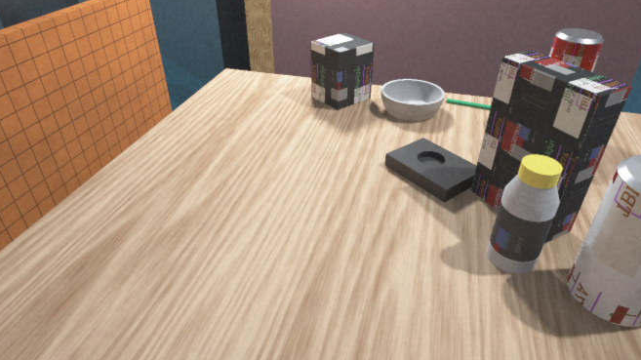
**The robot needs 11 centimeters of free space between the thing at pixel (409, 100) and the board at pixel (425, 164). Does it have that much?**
no

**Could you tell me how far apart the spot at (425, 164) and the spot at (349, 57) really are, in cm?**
20 centimeters

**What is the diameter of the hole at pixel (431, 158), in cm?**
3 centimeters

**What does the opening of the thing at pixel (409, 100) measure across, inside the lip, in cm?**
8 centimeters

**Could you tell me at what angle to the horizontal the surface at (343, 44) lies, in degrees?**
0 degrees

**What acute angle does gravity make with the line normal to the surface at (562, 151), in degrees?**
90 degrees

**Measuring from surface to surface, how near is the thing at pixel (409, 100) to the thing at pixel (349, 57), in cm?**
2 centimeters

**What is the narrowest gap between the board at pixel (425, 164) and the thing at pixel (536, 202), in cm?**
7 centimeters

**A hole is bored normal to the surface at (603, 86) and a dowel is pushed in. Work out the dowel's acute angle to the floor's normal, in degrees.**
0 degrees

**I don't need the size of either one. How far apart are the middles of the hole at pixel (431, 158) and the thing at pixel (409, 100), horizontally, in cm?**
16 centimeters

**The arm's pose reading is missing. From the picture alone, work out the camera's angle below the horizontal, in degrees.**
35 degrees

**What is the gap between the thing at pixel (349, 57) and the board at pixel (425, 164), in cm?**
15 centimeters

